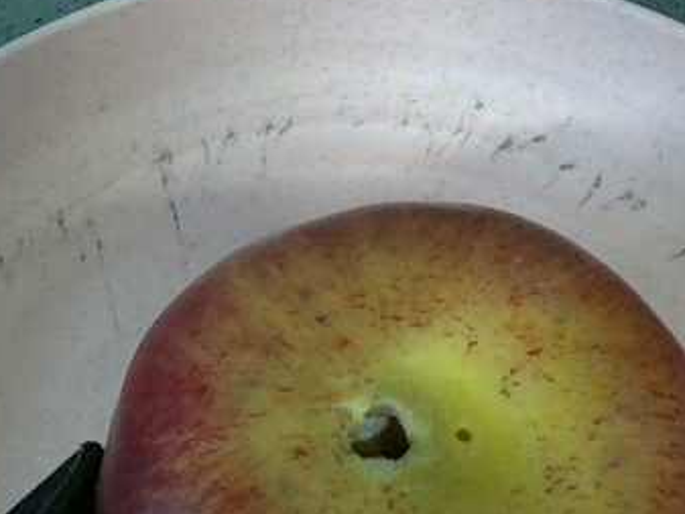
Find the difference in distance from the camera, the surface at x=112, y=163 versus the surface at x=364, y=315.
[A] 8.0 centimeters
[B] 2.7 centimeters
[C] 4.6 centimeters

A

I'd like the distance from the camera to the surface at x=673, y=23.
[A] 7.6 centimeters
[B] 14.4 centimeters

B

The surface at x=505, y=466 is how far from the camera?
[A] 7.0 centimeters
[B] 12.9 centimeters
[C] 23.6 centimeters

A

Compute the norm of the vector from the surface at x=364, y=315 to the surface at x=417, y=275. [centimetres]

0.7 centimeters

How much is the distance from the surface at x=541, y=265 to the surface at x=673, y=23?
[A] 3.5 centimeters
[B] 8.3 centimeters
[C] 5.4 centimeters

B

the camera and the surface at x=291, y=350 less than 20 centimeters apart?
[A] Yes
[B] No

A

